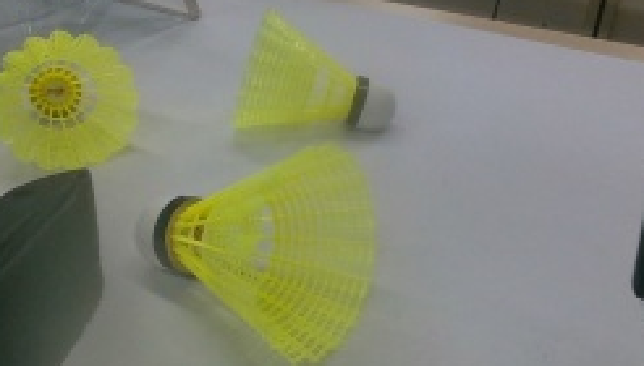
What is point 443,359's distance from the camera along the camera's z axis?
0.178 m

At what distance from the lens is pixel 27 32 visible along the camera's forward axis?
1.369 feet

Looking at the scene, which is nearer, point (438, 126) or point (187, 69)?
point (438, 126)

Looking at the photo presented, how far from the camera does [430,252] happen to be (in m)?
0.219

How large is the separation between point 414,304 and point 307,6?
1.176ft

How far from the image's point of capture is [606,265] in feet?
0.701

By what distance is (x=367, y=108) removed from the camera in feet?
0.933

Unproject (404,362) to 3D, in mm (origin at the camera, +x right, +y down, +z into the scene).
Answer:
(25, 54, 177)

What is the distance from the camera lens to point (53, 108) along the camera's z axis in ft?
0.860

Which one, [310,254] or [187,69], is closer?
[310,254]

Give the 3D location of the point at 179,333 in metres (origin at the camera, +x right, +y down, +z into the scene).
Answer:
(-0.046, 0.048, 0.184)

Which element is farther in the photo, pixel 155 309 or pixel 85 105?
pixel 85 105

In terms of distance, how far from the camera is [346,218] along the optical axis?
7.64 inches

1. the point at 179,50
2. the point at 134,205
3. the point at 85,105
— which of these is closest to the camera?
the point at 134,205

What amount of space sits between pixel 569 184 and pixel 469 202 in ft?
0.166

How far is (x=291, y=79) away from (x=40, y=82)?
0.117m

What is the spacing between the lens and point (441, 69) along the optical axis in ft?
1.222

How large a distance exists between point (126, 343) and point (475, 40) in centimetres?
33.7

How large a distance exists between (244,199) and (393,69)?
22.0cm

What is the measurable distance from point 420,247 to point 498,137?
0.104 metres

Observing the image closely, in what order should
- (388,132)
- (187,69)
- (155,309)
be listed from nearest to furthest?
(155,309)
(388,132)
(187,69)

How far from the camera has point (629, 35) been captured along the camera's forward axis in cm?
138.7

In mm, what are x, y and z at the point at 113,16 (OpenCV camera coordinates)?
(-174, -139, 465)
